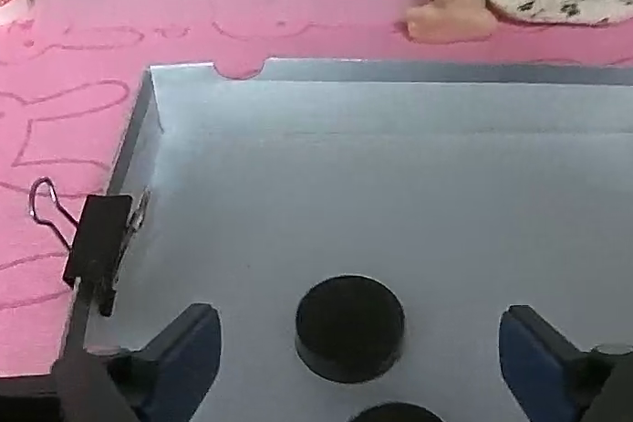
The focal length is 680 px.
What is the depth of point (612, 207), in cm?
25.5
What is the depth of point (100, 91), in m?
0.305
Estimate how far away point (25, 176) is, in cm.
25.9
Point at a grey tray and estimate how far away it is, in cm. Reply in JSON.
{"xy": [459, 117], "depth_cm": 27.9}
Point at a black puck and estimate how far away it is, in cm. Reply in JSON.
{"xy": [349, 329], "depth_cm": 20.0}
